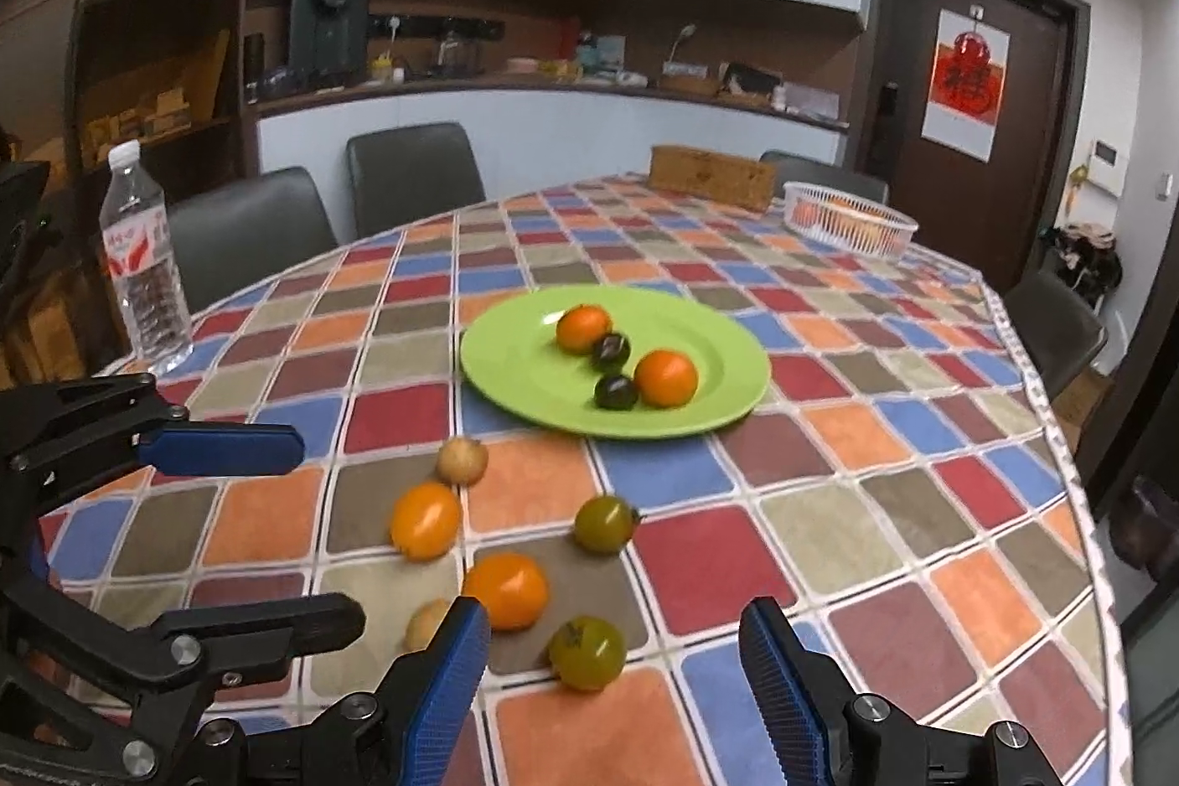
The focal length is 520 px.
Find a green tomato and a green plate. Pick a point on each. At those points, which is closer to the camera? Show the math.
Green tomato: at (586, 650), depth ~ 17.6 cm
Green plate: at (511, 355), depth ~ 35.8 cm
Compare the depths: 17.6 < 35.8
Closer: green tomato
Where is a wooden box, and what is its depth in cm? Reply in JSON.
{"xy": [739, 181], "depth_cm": 89.5}
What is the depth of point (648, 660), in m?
0.20
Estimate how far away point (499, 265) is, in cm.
53.5
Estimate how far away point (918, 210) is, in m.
1.85
